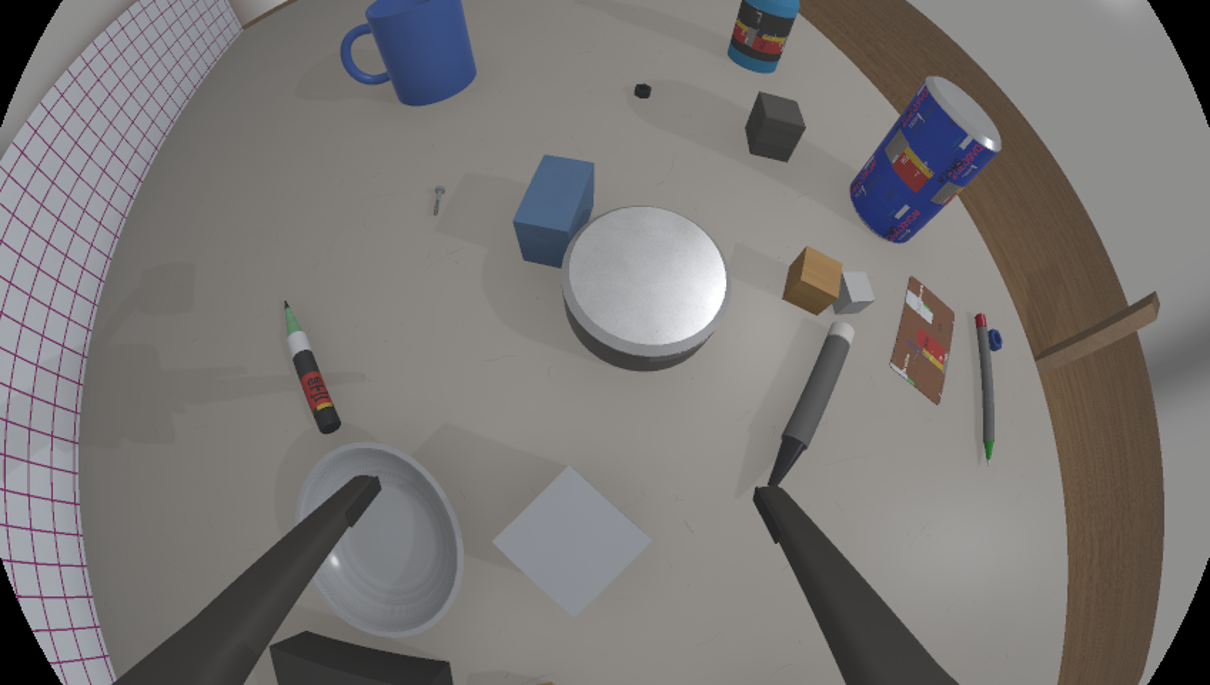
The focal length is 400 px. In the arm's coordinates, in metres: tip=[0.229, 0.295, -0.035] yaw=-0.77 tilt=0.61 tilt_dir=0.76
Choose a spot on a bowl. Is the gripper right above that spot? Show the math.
Bowl: pixel (388, 543)
Where the gripper would land, going straight down: (571, 490)
Error right in the picture ≈ -0.097 m
Error up in the picture ≈ -0.037 m
Picture right, in the arm's axes = (cos(yaw), sin(yaw)) = (cos(-0.77), sin(-0.77)) = (0.718, -0.696)
Picture up, in the arm's axes = (-sin(yaw), cos(yaw)) = (0.696, 0.718)
Move = error right * picture right + error up * picture up = -0.097 * (0.718, -0.696) + (-0.037) * (0.696, 0.718) = (-0.095, 0.041) m
New position = tip + move = (0.229, 0.295) + (-0.095, 0.041) = (0.134, 0.336) m
Length of the move = sqrt((-0.095)^2 + 0.041^2) = 0.103 m
Lined up (within 0.02 m)? 0.103 >= 0.02, so no
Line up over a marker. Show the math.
Marker: pixel (812, 400)
Where the gripper would land, going straight down: (571, 490)
Error right in the picture ≈ 0.124 m
Error up in the picture ≈ 0.039 m
Picture right, in the arm's axes = (cos(yaw), sin(yaw)) = (cos(-0.77), sin(-0.77)) = (0.718, -0.696)
Picture up, in the arm's axes = (-sin(yaw), cos(yaw)) = (0.696, 0.718)
Move = error right * picture right + error up * picture up = 0.124 * (0.718, -0.696) + 0.039 * (0.696, 0.718) = (0.116, -0.058) m
New position = tip + move = (0.229, 0.295) + (0.116, -0.058) = (0.345, 0.237) m
Length of the move = sqrt(0.116^2 + (-0.058)^2) = 0.130 m
Already lined up (within 0.02 m)? 0.130 >= 0.02, so no
